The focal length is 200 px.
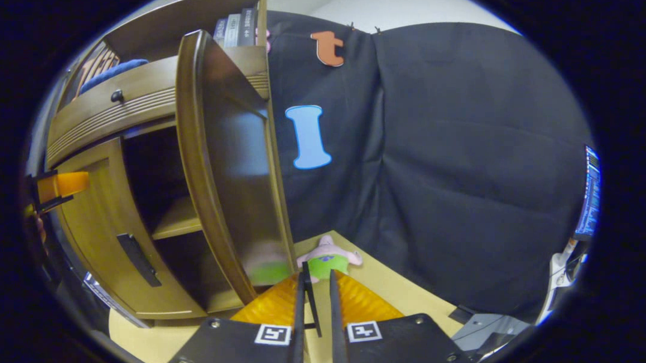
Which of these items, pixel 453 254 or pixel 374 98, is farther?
pixel 374 98

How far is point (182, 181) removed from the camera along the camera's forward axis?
0.545 meters

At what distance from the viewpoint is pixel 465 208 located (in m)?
0.669

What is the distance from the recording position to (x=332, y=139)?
83.1cm

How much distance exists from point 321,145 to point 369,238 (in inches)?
26.09

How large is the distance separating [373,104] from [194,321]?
1.245 metres

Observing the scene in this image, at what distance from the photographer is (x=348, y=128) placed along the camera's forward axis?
2.825 ft

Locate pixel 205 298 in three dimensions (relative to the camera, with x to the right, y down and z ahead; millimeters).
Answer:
(-301, 337, 336)

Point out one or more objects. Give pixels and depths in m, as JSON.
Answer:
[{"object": "small plush toy", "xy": [327, 258], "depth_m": 0.551}, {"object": "black cloth wall", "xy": [438, 171], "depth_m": 0.761}]

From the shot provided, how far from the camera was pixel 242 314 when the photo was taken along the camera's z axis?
0.221 ft

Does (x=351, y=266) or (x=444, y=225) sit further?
(x=444, y=225)

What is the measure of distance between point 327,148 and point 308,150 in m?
0.093

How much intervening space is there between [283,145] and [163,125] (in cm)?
50.6

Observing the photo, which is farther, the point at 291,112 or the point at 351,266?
the point at 291,112

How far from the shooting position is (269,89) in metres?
0.300

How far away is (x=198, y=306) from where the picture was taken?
27.7 cm

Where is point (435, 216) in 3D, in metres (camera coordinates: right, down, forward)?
(0.546, 0.181, 0.794)

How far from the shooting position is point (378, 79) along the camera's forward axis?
876 mm
